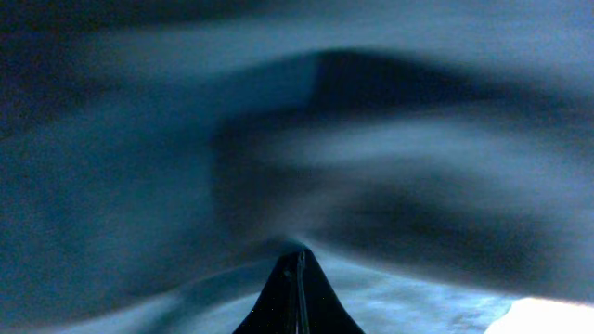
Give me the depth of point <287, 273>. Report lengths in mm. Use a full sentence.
Point <287, 273> has a depth from the camera of 80 millimeters.
